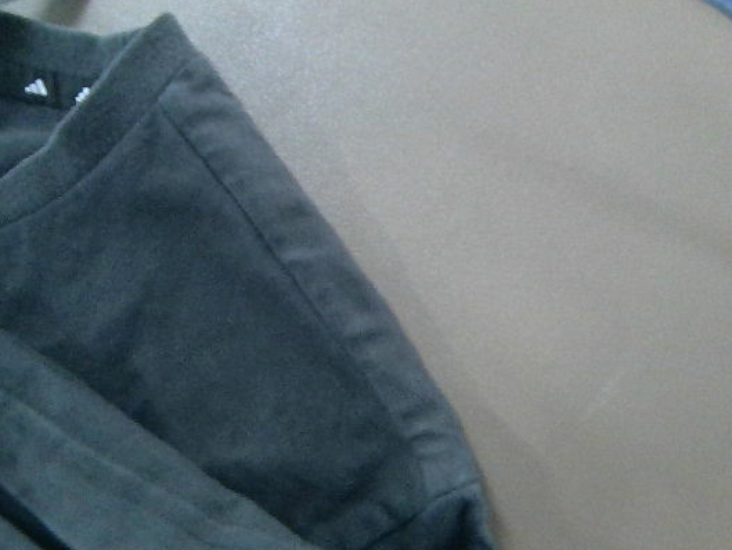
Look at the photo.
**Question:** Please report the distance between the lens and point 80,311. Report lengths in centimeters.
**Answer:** 17.7 cm

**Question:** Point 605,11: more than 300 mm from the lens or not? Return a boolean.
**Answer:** False

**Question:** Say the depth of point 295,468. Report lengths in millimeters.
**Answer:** 159 mm

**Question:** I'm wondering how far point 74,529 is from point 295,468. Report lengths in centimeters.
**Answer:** 5.6 cm

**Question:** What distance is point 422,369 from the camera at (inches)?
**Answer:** 6.3 in

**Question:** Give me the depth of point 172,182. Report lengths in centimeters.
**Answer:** 17.8 cm

